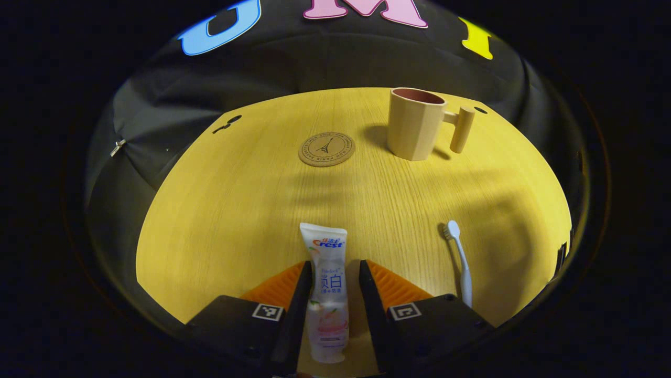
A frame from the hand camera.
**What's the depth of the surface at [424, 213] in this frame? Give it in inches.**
7 inches

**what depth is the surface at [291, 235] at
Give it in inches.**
7 inches

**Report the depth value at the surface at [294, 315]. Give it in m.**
0.07 metres

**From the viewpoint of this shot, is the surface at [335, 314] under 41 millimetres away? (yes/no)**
no

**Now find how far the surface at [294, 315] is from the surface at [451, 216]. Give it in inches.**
8 inches

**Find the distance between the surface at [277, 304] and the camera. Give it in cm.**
7 centimetres

